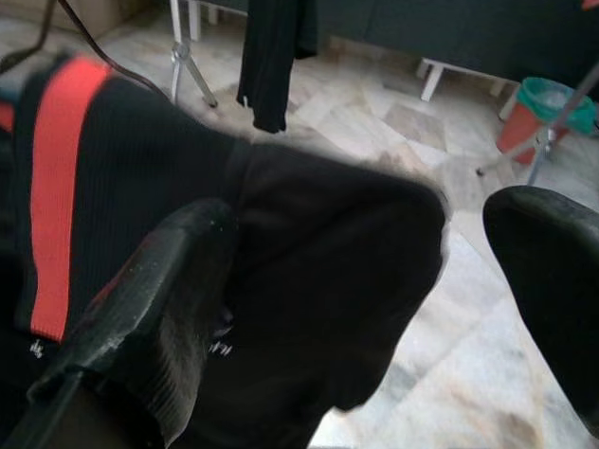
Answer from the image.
Q1. Tell me the distance from the viewpoint to pixel (103, 130). (Unit: cm) Round it.
A1. About 11 cm.

Q2. closest to cam between pixel (531, 298) and pixel (426, 394)?
A2. Pixel (531, 298).

Q3. Along the viewing direction, how far away is pixel (520, 246) (cm)? Round it.
A3. About 9 cm.

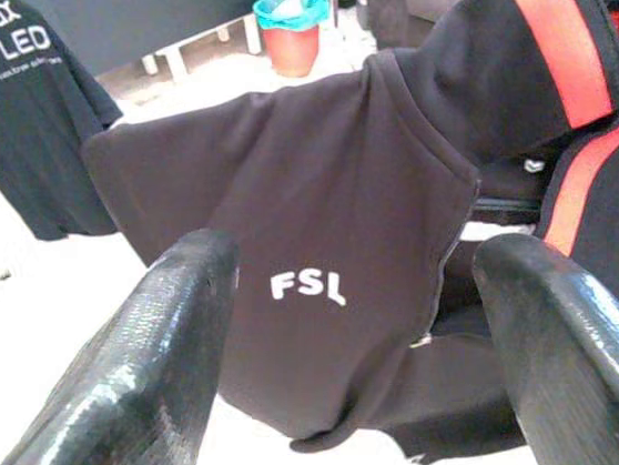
Q4. Tell me the distance from the viewpoint to pixel (357, 132). (Unit: cm) Round it.
A4. About 21 cm.

Q5. closest to cam between pixel (378, 64) and pixel (109, 123)?
A5. Pixel (378, 64).

Q6. Along the viewing direction, how far away is pixel (392, 92) (cm)? Round it.
A6. About 19 cm.

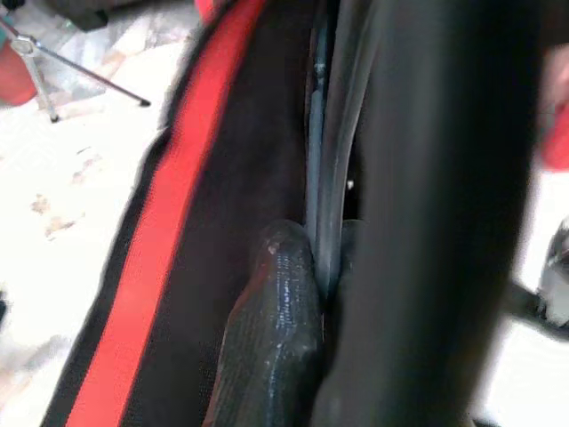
Q7. Tell me the distance from the viewpoint to pixel (275, 226). (Unit: cm) Round it.
A7. About 9 cm.

Q8. closest to cam between pixel (31, 346) and pixel (81, 182)?
A8. Pixel (31, 346).

Q9. Along the viewing direction, how far away is pixel (369, 360) (cm)? Round it.
A9. About 8 cm.

